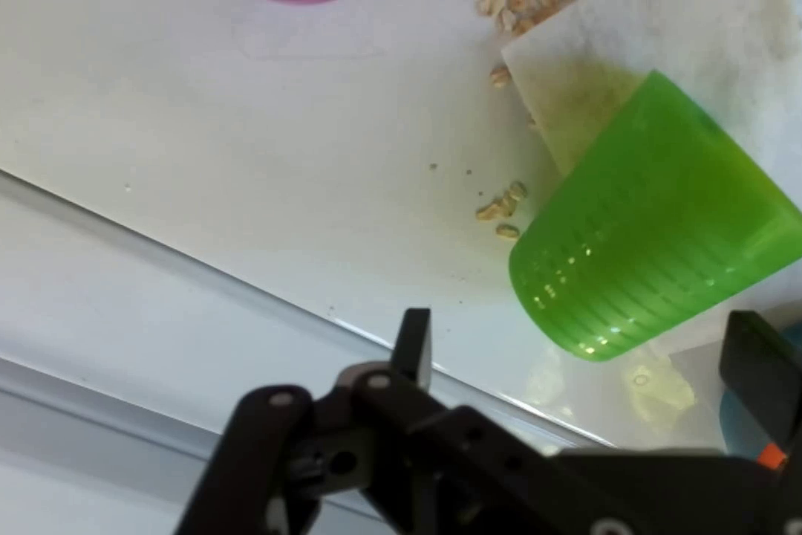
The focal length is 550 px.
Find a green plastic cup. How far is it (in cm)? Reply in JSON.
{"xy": [667, 225], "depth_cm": 15.6}
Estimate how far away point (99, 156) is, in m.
0.21
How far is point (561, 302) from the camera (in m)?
0.18
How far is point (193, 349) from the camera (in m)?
0.25
